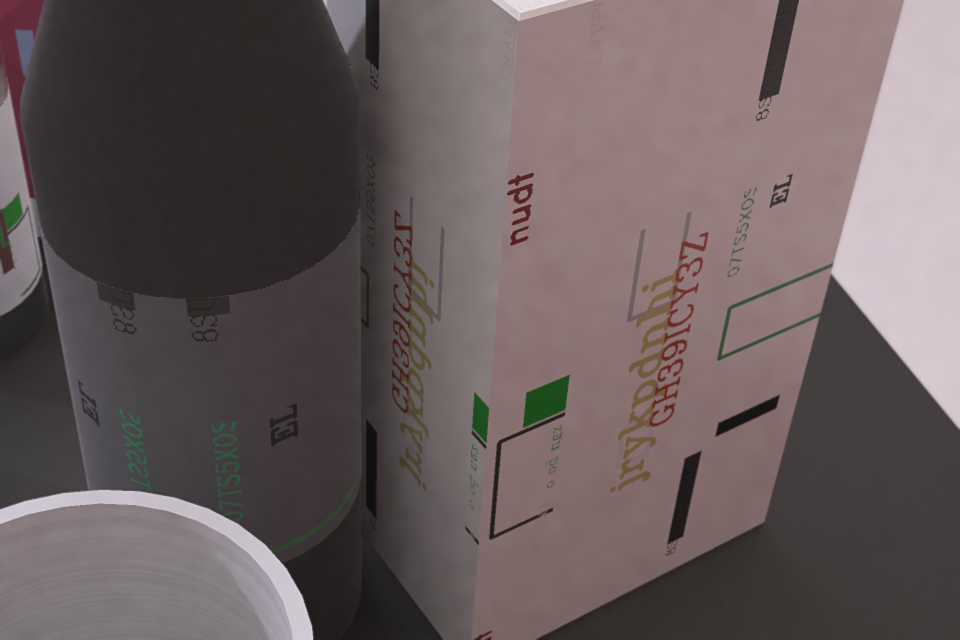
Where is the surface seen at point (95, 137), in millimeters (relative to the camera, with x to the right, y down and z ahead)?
(-63, -30, 233)

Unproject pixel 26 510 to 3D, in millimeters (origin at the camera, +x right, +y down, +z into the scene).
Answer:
(-73, 31, 229)

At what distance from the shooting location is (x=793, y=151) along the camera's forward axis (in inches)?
11.06

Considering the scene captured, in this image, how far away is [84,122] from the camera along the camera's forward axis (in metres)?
0.233

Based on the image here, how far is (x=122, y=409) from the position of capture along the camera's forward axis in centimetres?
27.0

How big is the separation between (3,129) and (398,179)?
145 mm

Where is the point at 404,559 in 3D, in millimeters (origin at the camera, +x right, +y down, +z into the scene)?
(-18, 57, 340)

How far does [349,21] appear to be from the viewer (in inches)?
10.65

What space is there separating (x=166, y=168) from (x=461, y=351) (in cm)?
7.2

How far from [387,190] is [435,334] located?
30 mm

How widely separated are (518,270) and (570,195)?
0.016 meters

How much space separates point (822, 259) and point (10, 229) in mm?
214

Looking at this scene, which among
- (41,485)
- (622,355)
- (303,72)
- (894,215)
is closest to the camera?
(303,72)

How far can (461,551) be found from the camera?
30.9 cm

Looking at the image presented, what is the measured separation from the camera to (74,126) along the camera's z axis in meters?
0.234

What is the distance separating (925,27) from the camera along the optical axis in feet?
8.395

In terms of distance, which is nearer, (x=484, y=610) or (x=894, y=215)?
(x=484, y=610)

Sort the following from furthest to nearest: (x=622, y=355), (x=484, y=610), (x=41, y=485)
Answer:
(x=41, y=485)
(x=484, y=610)
(x=622, y=355)

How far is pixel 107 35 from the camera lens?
0.226 m

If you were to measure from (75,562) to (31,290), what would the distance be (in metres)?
0.180

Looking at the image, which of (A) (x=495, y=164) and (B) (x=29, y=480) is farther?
(B) (x=29, y=480)

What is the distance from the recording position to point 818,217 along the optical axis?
0.984 feet

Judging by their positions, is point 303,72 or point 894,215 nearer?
point 303,72
